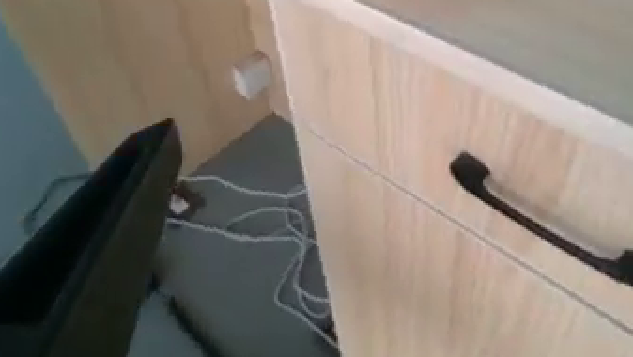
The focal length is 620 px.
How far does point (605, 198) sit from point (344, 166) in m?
0.202

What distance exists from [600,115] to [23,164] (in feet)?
5.777

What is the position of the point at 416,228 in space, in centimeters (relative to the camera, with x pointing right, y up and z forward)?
(6.9, -3.4, 41.2)

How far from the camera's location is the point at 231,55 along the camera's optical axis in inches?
56.68

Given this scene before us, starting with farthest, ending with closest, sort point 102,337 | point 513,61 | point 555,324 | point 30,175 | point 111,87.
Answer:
point 30,175 → point 111,87 → point 555,324 → point 513,61 → point 102,337

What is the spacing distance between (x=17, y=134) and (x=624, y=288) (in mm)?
1810

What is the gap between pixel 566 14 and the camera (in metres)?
0.275

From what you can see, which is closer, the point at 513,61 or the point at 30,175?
the point at 513,61

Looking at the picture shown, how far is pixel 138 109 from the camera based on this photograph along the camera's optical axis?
4.425ft

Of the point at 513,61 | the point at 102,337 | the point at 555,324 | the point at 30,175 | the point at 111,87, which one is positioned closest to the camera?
the point at 102,337

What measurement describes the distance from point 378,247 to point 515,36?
0.244 meters

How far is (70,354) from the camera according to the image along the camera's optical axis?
3.12 inches

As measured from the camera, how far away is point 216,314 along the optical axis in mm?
1294

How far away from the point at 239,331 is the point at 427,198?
95.9cm

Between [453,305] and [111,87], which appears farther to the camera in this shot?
[111,87]

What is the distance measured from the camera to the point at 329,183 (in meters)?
0.470

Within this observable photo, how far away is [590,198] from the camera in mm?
271

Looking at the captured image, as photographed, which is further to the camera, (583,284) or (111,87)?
(111,87)

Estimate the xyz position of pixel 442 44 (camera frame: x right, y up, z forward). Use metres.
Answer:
(0.059, 0.062, 0.277)

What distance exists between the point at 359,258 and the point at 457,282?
4.83 inches

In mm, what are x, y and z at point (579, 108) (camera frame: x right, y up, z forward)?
(110, 29, 245)

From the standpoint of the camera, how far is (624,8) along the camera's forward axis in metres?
0.272

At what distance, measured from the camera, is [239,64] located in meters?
1.443
